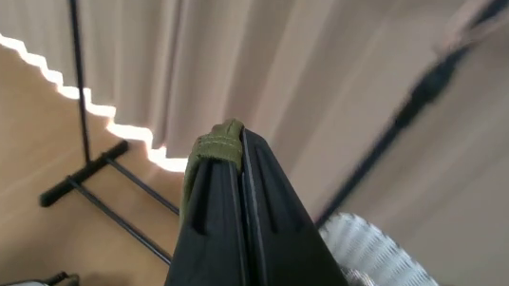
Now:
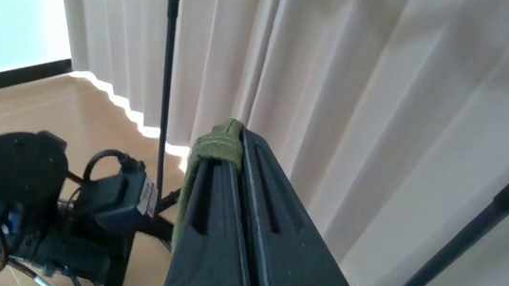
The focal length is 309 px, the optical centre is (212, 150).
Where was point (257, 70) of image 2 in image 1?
[178, 15]
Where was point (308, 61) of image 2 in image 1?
[228, 1]
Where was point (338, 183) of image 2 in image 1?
[267, 128]
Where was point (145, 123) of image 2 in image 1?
[65, 83]
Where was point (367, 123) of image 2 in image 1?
[289, 65]
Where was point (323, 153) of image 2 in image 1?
[250, 98]
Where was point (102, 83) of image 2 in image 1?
[9, 40]
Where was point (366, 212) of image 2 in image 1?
[293, 152]
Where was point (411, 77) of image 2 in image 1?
[327, 14]
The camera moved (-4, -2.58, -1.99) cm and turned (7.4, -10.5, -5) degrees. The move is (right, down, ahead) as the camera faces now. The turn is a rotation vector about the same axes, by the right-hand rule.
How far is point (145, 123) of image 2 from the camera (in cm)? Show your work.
Match in image 1: (65, 83)
Lens distortion: small
Without the rotation = (65, 83) rotated by (-7.4, 10.5, 5) degrees = (136, 118)
Shift in x = 136 − 145 = -9 px, too small to triangulate
Estimated depth ≈ 143.3 cm
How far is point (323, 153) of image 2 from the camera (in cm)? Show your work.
Match in image 1: (250, 98)
Lens distortion: small
Without the rotation = (250, 98) rotated by (-7.4, 10.5, 5) degrees = (311, 143)
Shift in x = 311 − 323 = -12 px
Pixels from centre = 311 − 212 = 99 px
Depth = (focal length × move right − pixels from centre × move ahead) ÷ shift = (309 × (-4) − 99 × (-1.99)) ÷ (-12) = (-1236 − (-197.01)) ÷ (-12) = -1038.99 ÷ (-12) = 86.6 cm
